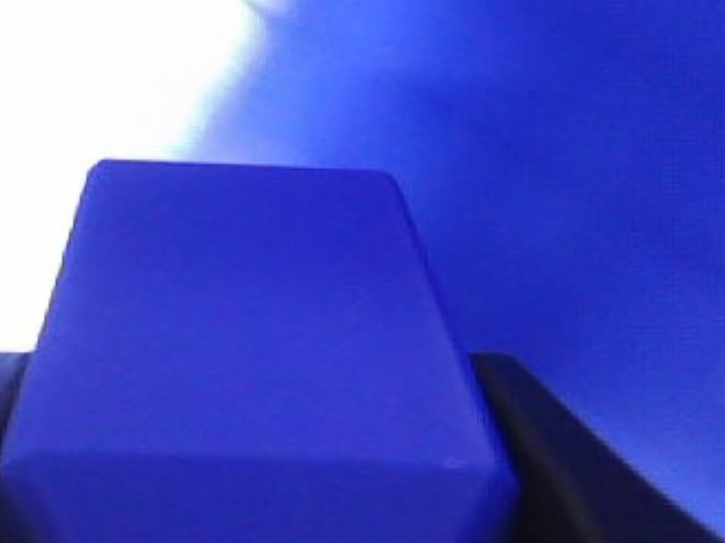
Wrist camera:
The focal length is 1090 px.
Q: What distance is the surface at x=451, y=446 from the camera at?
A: About 9.4 cm.
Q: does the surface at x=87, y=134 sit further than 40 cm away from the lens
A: No
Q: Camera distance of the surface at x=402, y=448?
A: About 9.2 cm.
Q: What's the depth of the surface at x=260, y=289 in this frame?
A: About 11.2 cm.
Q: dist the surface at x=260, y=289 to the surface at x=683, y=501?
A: They're about 14.0 cm apart.
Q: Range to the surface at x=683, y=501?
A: Estimated at 22.5 cm.
